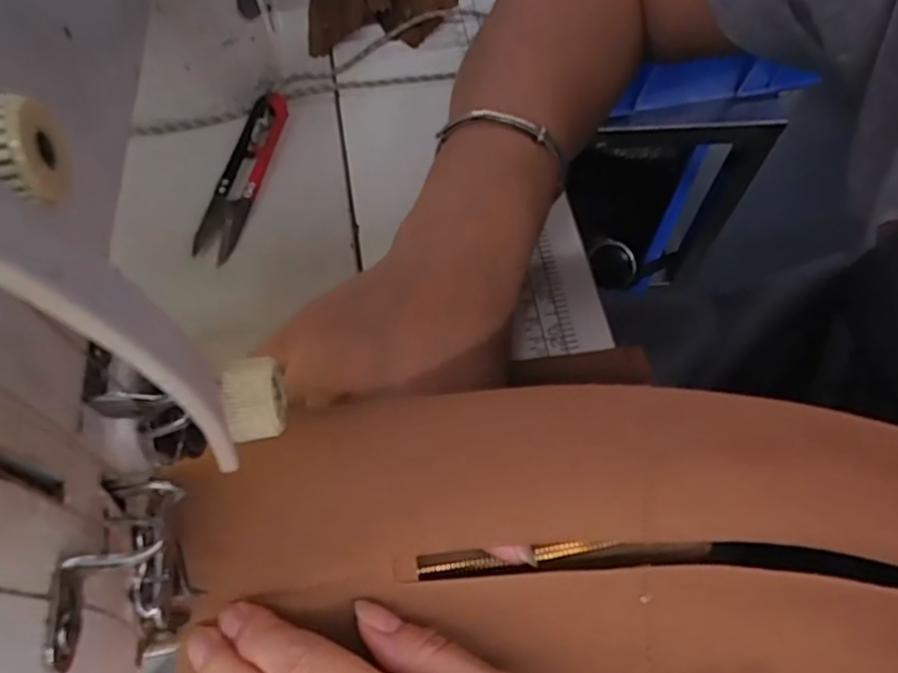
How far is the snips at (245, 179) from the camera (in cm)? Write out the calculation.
Opposite edges: (285, 99), (216, 262)
Physical size ≈ 9.4 cm
Size in pixels = √((285 − 216)² + (262 − 99)²) = 177 px
Focal length ≈ 650 px
Distance = focal length × physical size / size in pixels = 650 × 9.4 / 177 = 34.5 cm
